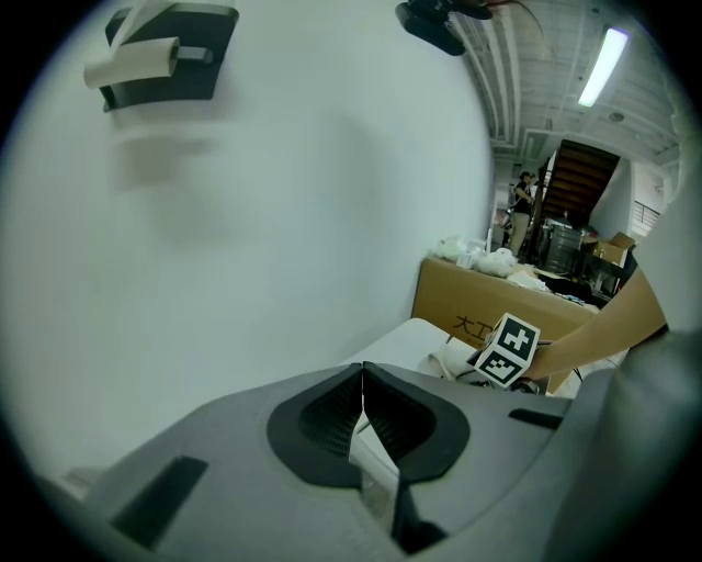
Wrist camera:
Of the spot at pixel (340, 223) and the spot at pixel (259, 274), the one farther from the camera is the spot at pixel (340, 223).
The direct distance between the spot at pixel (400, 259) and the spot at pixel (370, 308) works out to 8 in.
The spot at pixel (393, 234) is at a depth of 20 in.
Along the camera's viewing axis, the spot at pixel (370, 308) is 21 in out.
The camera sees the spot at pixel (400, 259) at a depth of 23 in.
